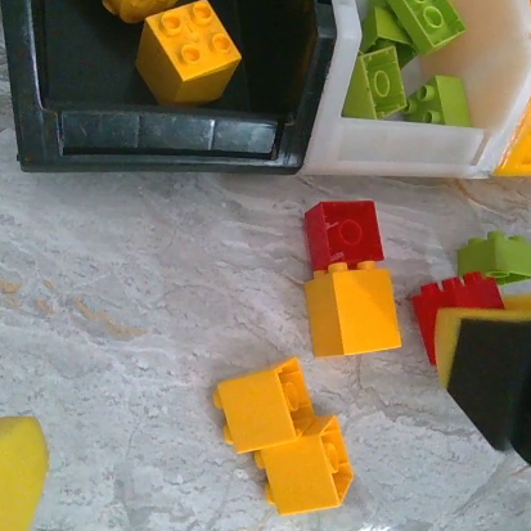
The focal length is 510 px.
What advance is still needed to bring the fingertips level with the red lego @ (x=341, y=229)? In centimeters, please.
around 16 cm

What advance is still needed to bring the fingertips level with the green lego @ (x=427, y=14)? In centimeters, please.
around 24 cm

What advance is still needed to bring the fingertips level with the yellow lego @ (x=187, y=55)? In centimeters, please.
around 16 cm

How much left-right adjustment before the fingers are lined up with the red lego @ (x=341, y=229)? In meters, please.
0.02 m right

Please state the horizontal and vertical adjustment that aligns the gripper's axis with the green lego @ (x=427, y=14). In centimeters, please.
7 cm right, then 7 cm up

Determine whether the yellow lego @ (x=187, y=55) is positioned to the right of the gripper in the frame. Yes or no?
no

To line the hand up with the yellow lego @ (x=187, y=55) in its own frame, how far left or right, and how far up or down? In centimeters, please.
5 cm left, then 6 cm up

